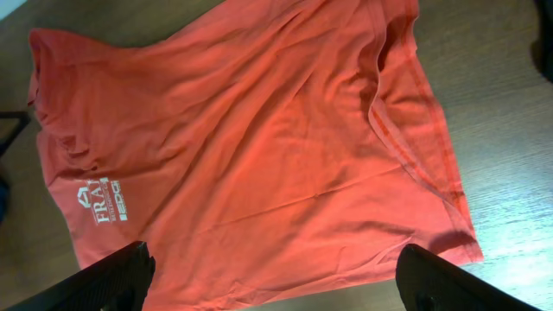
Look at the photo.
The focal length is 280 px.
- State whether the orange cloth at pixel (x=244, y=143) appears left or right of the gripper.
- Confirmed: left.
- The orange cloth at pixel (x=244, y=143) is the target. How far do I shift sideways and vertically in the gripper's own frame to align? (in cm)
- The gripper should go 4.4 cm left and 8.5 cm down.
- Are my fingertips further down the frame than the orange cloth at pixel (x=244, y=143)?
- Yes.
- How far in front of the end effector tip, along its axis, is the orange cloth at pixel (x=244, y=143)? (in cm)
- That'd be 30.7 cm.
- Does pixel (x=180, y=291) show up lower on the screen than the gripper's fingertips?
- Yes.
